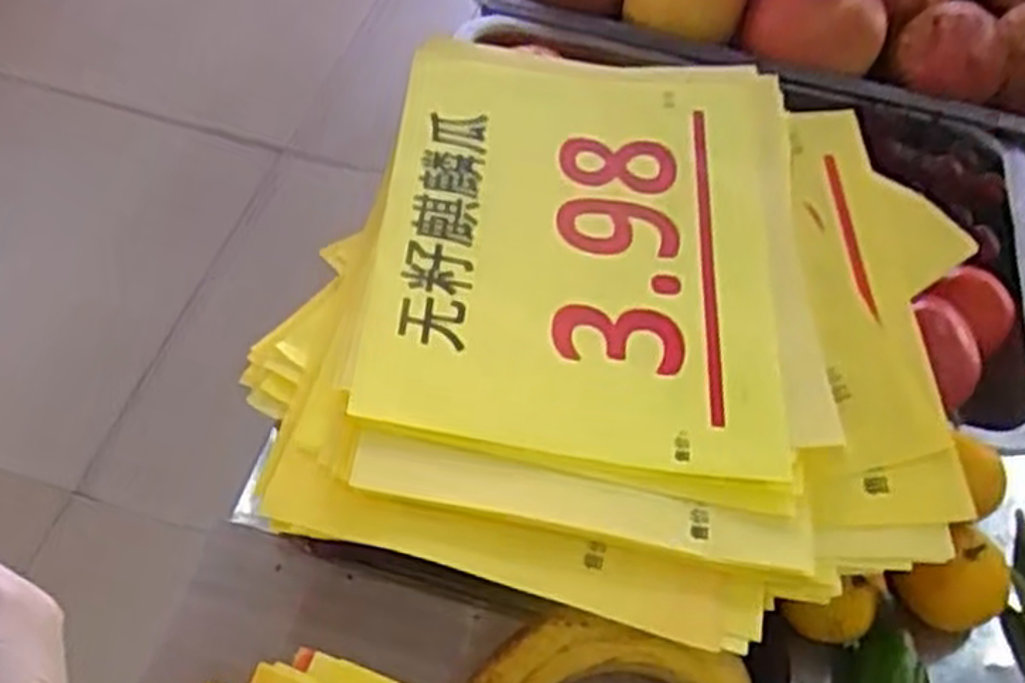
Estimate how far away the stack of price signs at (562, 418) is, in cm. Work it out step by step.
Endpoints: (242, 381), (937, 386)
True size ≈ 37.2 cm
Apparent size = sqrt((937 - 242)^2 + (386 - 381)^2) = 695 px
Focal length ≈ 1050 px
Depth = focal length * true size / apparent size = 1050 * 37.2 / 695 = 56.2 cm
